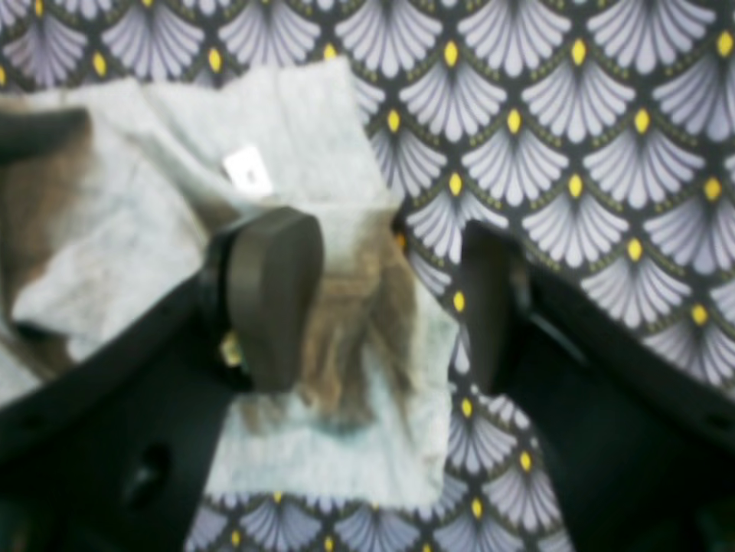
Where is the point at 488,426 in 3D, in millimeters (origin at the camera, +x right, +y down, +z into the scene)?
(44, 55, 152)

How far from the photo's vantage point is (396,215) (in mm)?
142

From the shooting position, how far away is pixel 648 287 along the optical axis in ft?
0.449

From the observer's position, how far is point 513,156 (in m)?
0.135

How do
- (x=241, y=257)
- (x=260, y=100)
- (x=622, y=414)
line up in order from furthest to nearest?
(x=260, y=100) > (x=241, y=257) > (x=622, y=414)

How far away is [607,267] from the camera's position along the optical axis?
0.451ft

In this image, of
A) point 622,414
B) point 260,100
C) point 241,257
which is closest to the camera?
point 622,414

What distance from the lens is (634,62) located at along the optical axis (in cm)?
12.6

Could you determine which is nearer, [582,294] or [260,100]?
[582,294]

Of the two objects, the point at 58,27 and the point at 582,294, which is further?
the point at 58,27

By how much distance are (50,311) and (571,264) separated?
6.32 inches

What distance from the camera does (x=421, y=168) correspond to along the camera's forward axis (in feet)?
0.454

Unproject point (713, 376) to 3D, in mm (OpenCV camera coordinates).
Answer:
(119, 35, 140)

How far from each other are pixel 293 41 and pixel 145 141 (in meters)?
0.056

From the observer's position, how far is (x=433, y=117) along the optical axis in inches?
5.32

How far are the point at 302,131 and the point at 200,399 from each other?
0.075 m

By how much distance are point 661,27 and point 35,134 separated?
0.182 meters

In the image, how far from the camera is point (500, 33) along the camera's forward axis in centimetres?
12.8

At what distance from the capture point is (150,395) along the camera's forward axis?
0.223 feet

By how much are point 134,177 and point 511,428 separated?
0.476 feet

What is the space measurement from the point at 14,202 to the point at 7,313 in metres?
0.033

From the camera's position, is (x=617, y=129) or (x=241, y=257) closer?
(x=241, y=257)

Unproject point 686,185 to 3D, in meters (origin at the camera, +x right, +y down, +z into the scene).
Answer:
(0.102, -0.029, 0.130)
